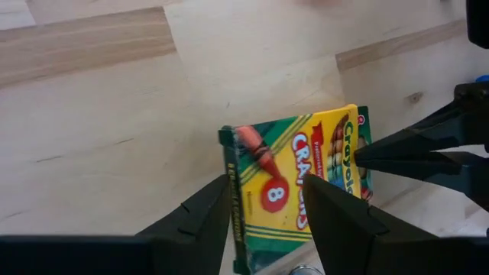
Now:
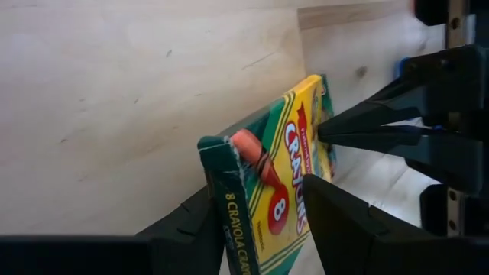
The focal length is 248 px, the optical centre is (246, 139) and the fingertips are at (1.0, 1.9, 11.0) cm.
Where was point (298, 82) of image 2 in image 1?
[328, 109]
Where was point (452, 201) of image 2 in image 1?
out of view
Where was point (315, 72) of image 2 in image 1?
[352, 103]
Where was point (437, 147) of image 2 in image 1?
[480, 177]
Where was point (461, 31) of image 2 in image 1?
out of view
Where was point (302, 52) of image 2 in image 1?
[341, 89]
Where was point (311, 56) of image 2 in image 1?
[351, 91]
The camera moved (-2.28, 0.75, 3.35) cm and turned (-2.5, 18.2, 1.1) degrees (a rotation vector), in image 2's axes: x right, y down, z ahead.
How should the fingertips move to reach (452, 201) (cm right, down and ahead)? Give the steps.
In image 1: out of view, so can't triangulate
Depth by eye: about 15.3 cm
Right of the camera: about 12.9 cm
Down from the camera: about 3.9 cm
Offset = (right, down, depth) - fingertips = (12.9, 3.9, 15.3) - (1.0, 1.9, 11.0) = (11.9, 2.0, 4.3) cm
Would closing now pinch that exact spot? no
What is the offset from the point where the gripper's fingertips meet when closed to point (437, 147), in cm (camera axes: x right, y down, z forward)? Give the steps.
In image 1: (480, 177)
Lens distortion: small
Corrected for the turn = (480, 177) rotated by (2.5, -18.2, -1.1) degrees = (362, 157)
Parallax in x = 362 - 437 = -75 px
Pixels from centre = 362 - 246 = 116 px
Depth = (focal length * move right - pixels from centre * move ahead) / parallax = (248 * (-2.28) - 116 * 3.35) / (-75) = (-565.44 - 388.6) / (-75) = -954.04 / (-75) = 12.7 cm
Right of the camera = (x - centre x) * depth / focal length = (437 - 246) * 12.7 / 248 = 9.8 cm
Down from the camera = (y - centre y) * depth / focal length = (147 - 139) * 12.7 / 248 = 0.4 cm
Offset = (right, down, depth) - fingertips = (9.8, 0.4, 12.7) - (1.0, 1.9, 11.0) = (8.8, -1.5, 1.7) cm
Would closing now pinch that exact spot? no
